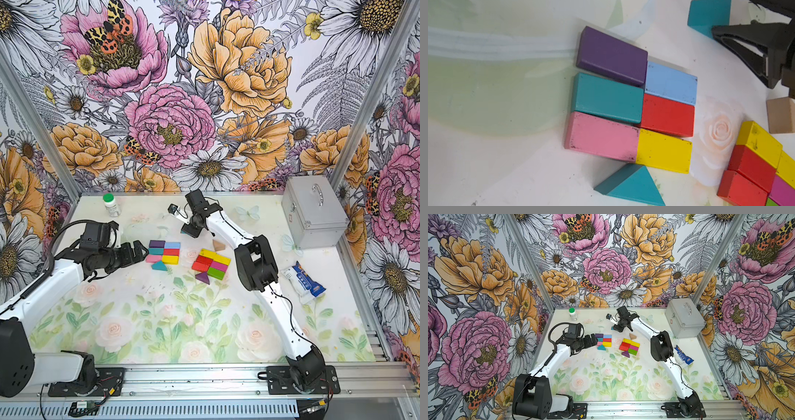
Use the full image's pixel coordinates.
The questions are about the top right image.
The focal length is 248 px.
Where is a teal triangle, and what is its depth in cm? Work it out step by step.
Location: (635, 187)
Edge pixels: (629, 200), (636, 164)
Apparent size = √((636 − 629)² + (200 − 164)²) = 37 px
Actual size ≈ 2.8 cm
Distance from the camera = focal length × actual size ÷ apparent size = 248 × 2.8 ÷ 37 = 18.8 cm
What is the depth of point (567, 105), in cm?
20.5
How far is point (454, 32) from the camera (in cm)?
17.3
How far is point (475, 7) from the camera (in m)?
0.179
